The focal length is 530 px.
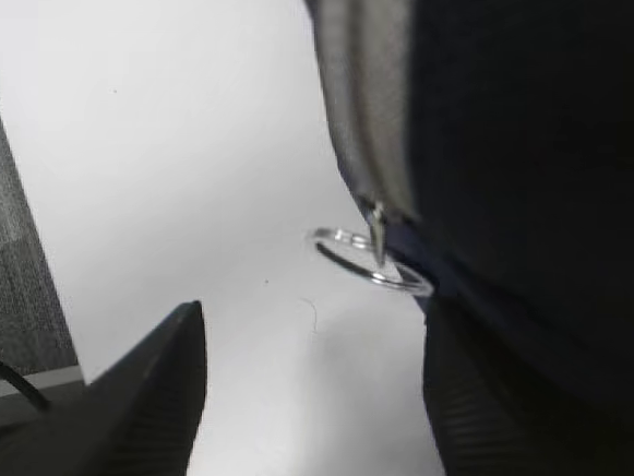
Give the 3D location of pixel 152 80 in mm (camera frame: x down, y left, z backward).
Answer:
(-70, 73, -238)

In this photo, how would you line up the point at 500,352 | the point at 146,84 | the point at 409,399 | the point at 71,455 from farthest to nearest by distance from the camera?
the point at 146,84 > the point at 409,399 > the point at 500,352 > the point at 71,455

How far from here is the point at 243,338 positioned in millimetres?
192

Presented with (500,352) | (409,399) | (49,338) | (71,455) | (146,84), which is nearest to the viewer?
(71,455)

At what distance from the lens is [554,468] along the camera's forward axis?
0.204 ft

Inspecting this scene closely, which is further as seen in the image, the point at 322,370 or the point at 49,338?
the point at 49,338

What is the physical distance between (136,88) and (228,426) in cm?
14.9

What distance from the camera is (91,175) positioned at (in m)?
0.225

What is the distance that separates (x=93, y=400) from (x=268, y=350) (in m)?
0.112

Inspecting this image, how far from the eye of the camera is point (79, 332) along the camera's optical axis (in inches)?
7.89

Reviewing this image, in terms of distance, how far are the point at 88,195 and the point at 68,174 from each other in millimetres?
16

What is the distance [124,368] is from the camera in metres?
0.089

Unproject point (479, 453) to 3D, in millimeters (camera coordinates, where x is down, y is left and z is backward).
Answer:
(35, -26, -87)

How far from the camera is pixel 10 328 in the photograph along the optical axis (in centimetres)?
105.9

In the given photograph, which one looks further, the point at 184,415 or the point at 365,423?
the point at 365,423

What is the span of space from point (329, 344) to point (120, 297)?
0.263 feet

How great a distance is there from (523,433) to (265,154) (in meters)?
0.161

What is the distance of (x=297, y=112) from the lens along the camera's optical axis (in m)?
0.217

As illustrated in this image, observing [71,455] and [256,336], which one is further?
[256,336]

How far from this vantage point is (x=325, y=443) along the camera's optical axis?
0.179 m

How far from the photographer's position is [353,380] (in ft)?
0.603

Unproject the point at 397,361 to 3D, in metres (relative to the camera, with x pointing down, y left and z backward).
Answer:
(0.042, -0.027, -0.183)
